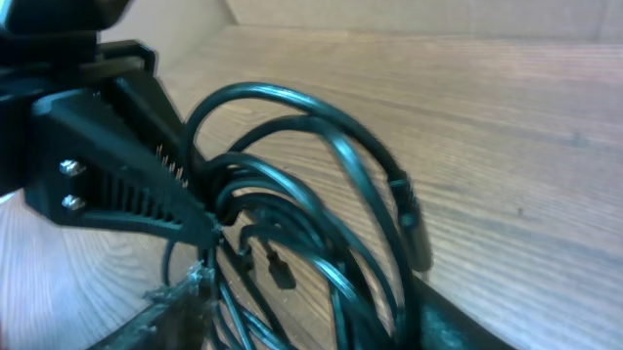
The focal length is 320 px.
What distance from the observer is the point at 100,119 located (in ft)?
0.388

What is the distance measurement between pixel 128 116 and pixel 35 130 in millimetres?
36

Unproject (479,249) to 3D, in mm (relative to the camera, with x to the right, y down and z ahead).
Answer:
(142, 63, 267)

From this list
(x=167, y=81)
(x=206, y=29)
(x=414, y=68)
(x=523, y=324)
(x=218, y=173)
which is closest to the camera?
(x=218, y=173)

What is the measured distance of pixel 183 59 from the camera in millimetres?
903

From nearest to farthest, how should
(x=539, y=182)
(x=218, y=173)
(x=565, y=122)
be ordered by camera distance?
(x=218, y=173) → (x=539, y=182) → (x=565, y=122)

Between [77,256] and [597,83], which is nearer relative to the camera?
[597,83]

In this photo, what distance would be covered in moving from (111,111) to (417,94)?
1.242ft

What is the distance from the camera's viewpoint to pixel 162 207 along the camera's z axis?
5.34 inches

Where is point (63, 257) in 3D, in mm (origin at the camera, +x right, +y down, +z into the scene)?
(-391, 130, 493)

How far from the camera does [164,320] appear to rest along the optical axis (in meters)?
0.064

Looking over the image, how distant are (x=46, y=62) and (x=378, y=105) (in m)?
0.374

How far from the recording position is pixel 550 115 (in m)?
0.325

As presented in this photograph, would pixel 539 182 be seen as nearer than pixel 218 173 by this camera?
No

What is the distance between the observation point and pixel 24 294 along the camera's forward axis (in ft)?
1.538

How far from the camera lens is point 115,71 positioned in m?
0.141

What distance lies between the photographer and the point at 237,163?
0.411 feet

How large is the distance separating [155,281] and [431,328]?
393mm

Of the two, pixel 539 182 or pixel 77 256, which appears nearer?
pixel 539 182

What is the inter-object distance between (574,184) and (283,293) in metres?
0.279

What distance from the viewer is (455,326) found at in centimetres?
6.4

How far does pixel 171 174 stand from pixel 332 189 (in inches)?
10.11

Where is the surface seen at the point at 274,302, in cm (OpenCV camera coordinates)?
(-3.6, 12.4, 30.7)
